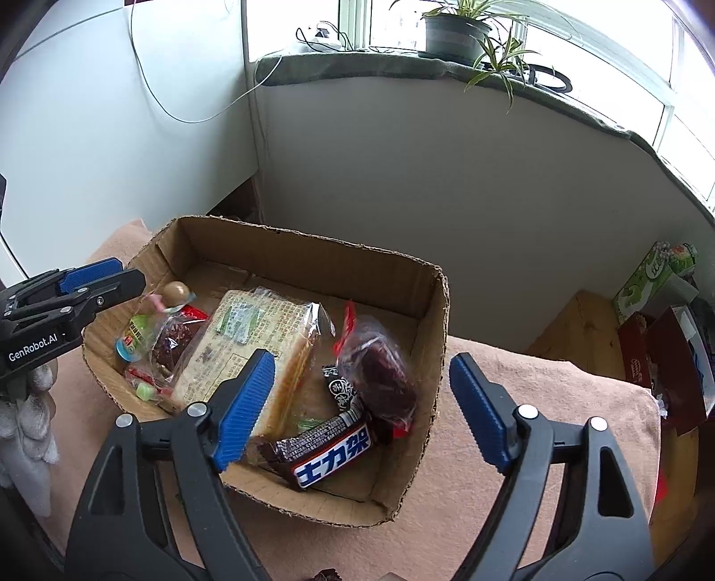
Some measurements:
Q1. Is the camera more than 0.5 m away from the surface at (357, 259)?
A1. No.

Q2. I'd like to know which is nearer the camera: the surface at (322, 254) or the surface at (337, 231).
A2. surface at (322, 254)

Q3. Between the surface at (295, 306) and the surface at (357, 259), how far is it? (in m)
A3. 0.057

Q4. What's the camera depth reading for the surface at (582, 290)? (in m)
A4. 0.596

Q5. Tell me if the surface at (364, 139) is farther away than the surface at (295, 306).
A5. Yes.

Q6. For this image, determine the depth of the surface at (450, 105). (in m)
A6. 0.428

Q7. how far is it the surface at (337, 231) to the surface at (364, 139)
(in m)
A7. 0.290

